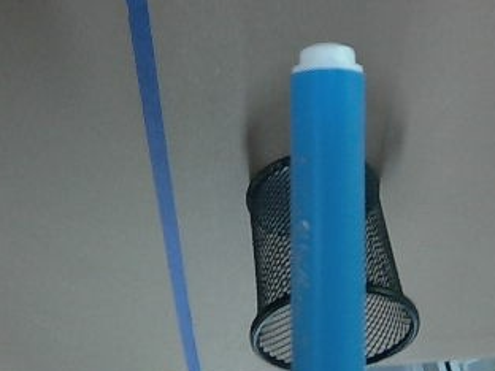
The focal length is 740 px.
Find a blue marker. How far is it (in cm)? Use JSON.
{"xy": [326, 159], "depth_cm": 13.9}
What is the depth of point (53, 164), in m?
0.423
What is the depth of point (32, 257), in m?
0.485
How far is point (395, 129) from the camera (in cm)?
42.0
